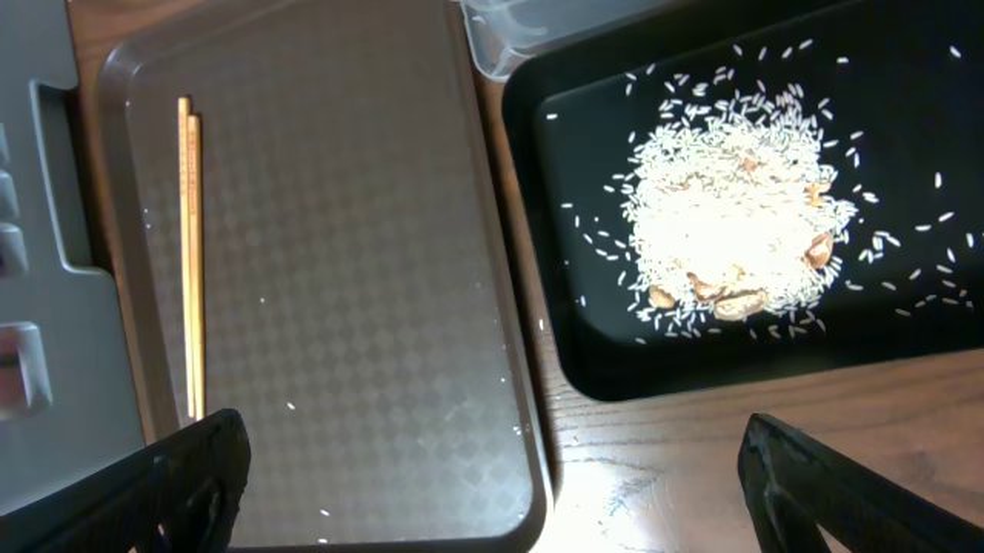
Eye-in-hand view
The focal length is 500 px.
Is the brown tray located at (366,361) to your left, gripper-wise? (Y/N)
Y

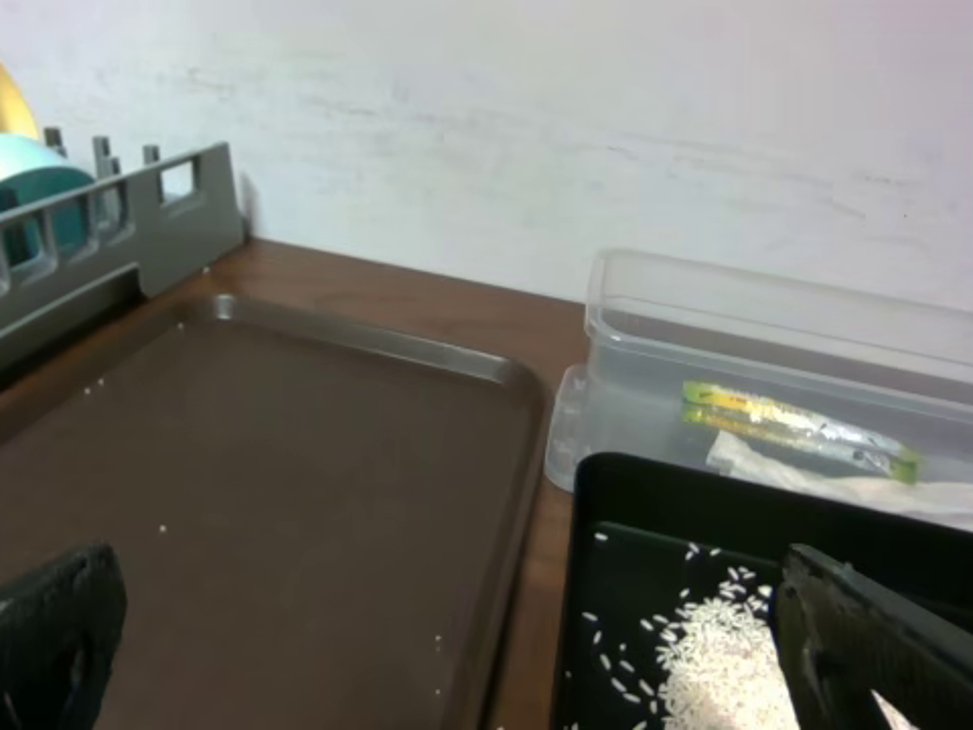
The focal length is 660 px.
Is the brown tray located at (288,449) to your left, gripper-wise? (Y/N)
Y

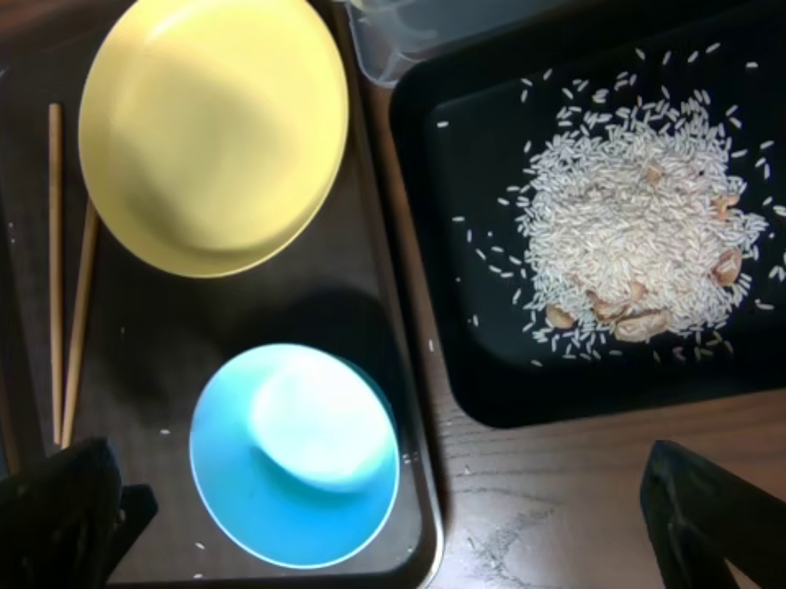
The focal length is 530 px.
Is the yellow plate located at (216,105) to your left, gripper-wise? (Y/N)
Y

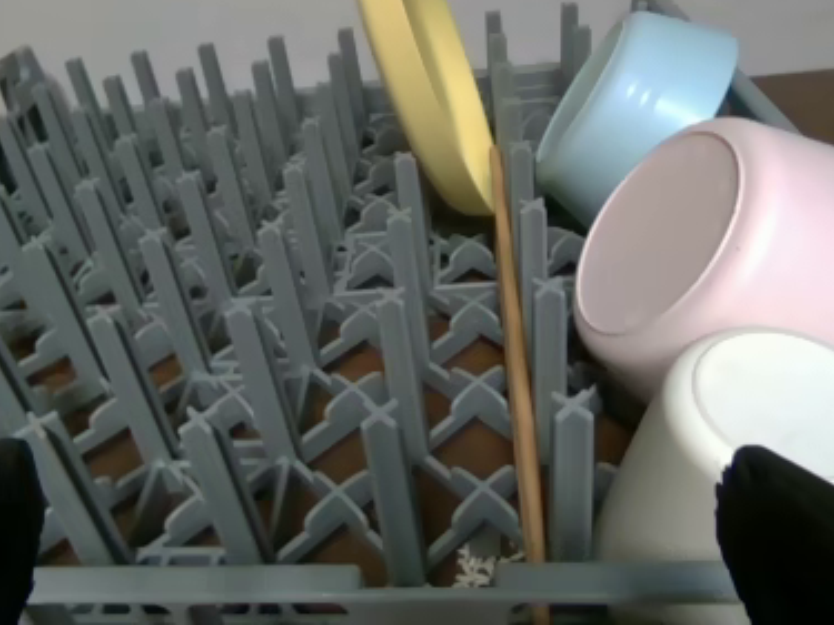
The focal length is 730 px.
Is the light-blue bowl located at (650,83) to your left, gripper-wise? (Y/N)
N

